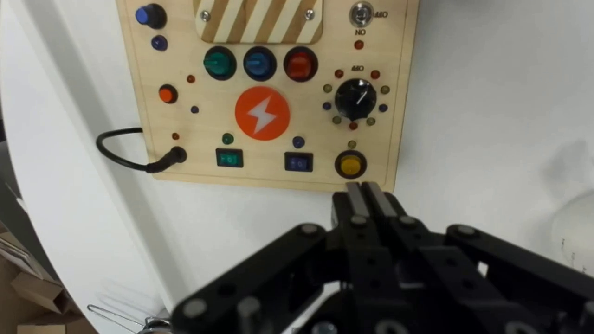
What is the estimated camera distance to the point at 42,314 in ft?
2.09

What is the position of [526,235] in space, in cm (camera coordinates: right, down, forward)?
(18.1, 5.3, 26.9)

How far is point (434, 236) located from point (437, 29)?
157 millimetres

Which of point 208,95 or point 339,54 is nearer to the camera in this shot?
point 339,54

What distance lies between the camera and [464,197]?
0.868 ft

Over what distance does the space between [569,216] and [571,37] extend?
0.400ft

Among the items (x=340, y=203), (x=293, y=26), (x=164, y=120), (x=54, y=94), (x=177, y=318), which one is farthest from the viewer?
(x=54, y=94)

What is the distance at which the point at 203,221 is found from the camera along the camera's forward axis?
0.33 metres

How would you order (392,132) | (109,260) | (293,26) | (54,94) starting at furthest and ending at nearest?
(109,260) > (54,94) > (392,132) > (293,26)

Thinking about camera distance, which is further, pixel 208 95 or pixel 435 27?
pixel 208 95

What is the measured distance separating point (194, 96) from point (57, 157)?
181 mm

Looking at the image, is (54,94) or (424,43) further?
(54,94)

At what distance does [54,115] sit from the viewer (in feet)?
1.01

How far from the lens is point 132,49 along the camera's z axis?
239 mm

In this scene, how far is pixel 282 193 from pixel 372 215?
154 mm

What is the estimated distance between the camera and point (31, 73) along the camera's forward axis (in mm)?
292

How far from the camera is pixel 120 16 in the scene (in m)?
0.23

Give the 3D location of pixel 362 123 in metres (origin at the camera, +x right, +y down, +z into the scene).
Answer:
(0.045, -0.031, 0.234)

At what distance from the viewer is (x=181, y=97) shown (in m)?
0.25

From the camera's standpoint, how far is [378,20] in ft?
0.68

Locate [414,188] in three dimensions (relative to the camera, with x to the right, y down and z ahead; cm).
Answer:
(9.3, 1.6, 26.9)

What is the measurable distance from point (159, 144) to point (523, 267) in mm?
247

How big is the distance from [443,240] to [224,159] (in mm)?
178
